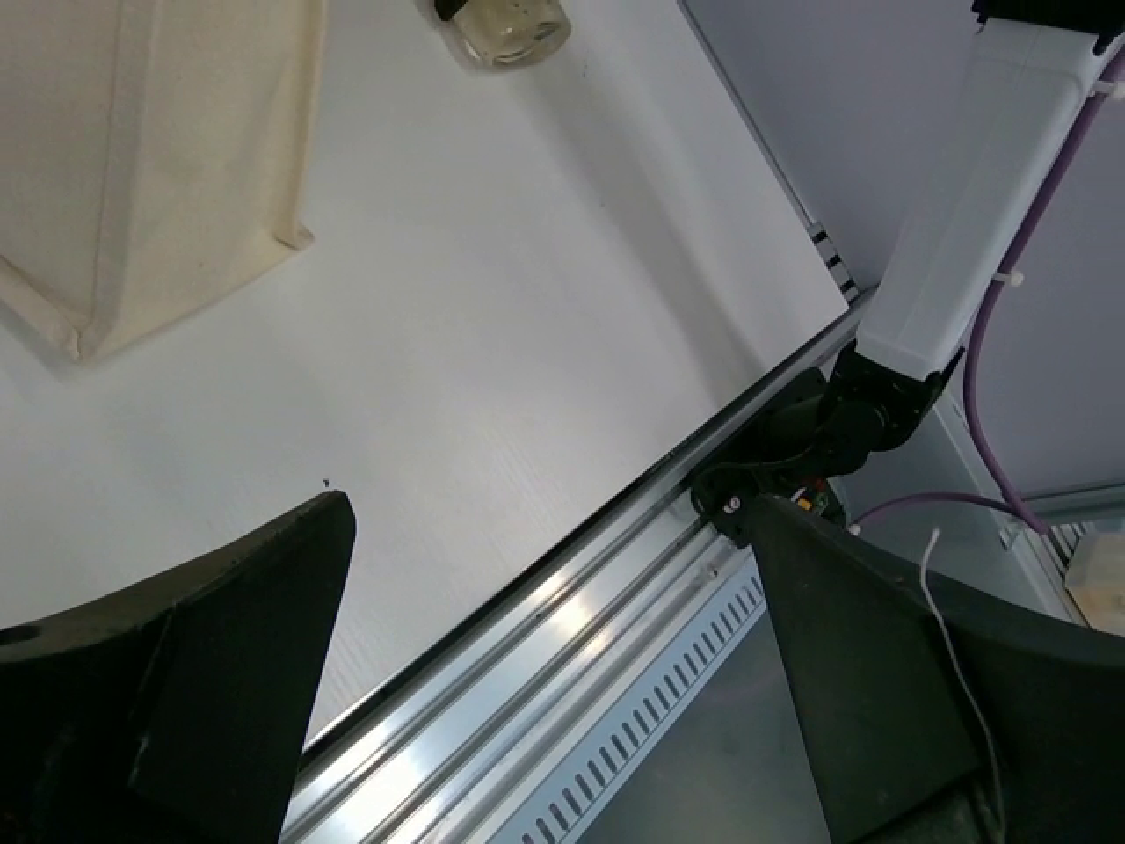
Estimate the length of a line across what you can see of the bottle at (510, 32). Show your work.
True size ≈ 8.3 cm
Endpoints: (459, 32), (570, 32)
Size in pixels = 570 − 459 = 111 px
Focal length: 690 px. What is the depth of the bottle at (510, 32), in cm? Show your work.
Depth = focal length × true size / size in pixels = 690 × 8.3 / 111 = 51.6 cm
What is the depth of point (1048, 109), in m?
0.31
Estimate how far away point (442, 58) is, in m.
0.49
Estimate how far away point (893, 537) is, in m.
0.63
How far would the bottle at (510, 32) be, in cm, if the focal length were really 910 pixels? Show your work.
Depth = focal length × true size / size in pixels = 910 × 8.3 / 111 = 68.0 cm
